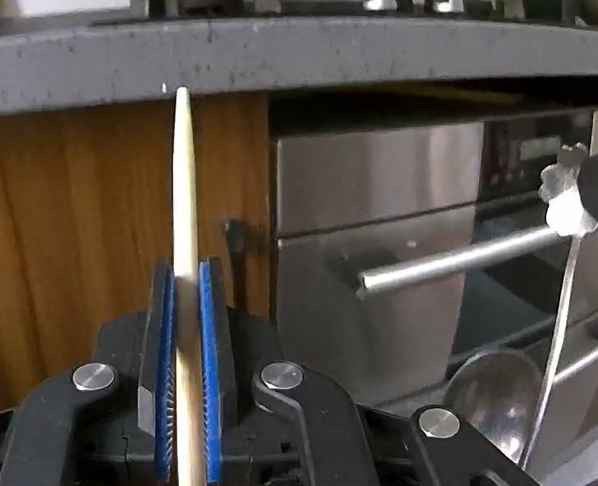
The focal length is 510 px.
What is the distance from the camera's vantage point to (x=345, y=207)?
1.308 ft

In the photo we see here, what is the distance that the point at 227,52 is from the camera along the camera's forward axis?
0.945ft

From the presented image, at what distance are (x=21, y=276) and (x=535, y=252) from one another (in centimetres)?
50.4

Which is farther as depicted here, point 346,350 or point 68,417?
point 346,350

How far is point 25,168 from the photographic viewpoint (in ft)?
0.952

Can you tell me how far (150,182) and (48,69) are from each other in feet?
0.346

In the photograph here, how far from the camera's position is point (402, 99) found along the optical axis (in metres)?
0.453

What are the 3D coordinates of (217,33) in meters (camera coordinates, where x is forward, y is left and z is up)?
(0.281, 0.046, 0.124)

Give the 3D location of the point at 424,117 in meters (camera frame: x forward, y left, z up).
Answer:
(0.421, -0.111, 0.103)

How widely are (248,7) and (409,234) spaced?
35.1 cm

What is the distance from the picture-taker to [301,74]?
1.025 feet

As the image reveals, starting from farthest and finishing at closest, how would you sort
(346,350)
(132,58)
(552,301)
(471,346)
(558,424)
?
1. (558,424)
2. (552,301)
3. (471,346)
4. (346,350)
5. (132,58)

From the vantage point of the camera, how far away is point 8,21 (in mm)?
667

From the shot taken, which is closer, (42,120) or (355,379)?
(42,120)

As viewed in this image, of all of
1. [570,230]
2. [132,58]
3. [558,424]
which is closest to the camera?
[570,230]

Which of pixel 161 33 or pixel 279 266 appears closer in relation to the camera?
pixel 161 33

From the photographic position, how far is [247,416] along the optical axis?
3.14 inches

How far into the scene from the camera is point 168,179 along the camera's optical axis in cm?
33.2

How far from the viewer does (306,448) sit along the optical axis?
0.070 meters

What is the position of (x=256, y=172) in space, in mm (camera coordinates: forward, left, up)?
(357, 30, 50)

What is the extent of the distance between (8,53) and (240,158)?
170 mm

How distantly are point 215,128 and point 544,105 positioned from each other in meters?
0.365

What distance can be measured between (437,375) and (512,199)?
20.0cm
